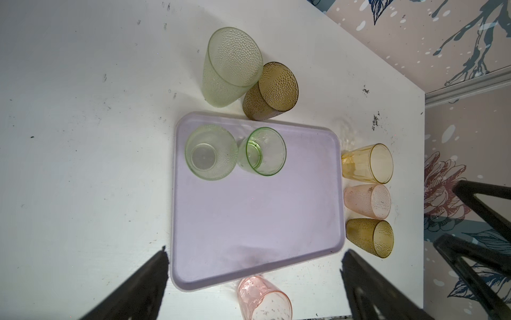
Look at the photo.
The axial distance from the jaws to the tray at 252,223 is 7.6 in.
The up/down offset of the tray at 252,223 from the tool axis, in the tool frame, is 7.0 in down.
